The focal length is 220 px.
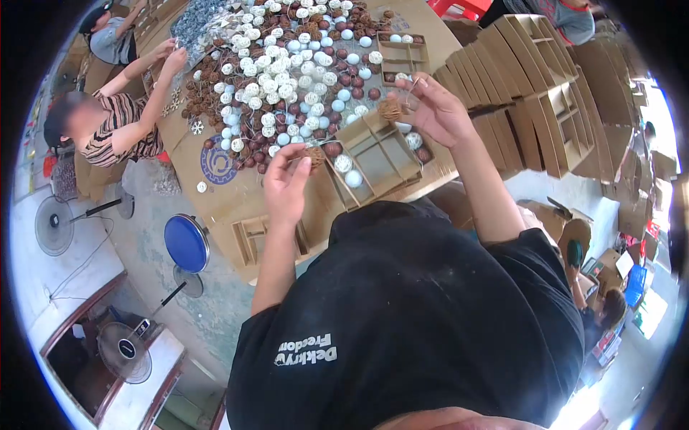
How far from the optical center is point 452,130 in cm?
29.5

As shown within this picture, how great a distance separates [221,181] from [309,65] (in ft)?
1.621

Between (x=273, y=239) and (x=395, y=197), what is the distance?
1.524 ft

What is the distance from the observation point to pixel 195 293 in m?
1.642

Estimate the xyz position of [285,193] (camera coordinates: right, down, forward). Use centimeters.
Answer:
(-9.8, -5.2, 32.6)

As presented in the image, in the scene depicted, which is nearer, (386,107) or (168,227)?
(386,107)

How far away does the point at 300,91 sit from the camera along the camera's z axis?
55.9 centimetres

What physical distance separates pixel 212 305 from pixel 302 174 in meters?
2.016

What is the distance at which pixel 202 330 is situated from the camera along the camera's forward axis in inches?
70.60

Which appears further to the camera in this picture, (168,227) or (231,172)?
(168,227)

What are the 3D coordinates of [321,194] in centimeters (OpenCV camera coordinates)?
(-9.1, -10.8, 70.3)

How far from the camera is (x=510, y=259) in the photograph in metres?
0.243

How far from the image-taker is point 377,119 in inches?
17.05

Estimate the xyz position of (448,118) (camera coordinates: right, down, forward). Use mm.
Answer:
(151, -167, 284)

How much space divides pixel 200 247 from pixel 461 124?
3.639ft

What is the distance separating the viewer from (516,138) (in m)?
0.388

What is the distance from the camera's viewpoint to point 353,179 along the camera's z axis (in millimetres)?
479

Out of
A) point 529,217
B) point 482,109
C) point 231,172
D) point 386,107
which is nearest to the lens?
point 386,107

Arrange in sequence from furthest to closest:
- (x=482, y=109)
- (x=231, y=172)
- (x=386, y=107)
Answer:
(x=231, y=172) > (x=482, y=109) > (x=386, y=107)

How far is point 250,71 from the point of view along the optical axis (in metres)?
0.460

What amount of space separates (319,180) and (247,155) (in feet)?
0.863

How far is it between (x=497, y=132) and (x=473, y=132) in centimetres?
25.9
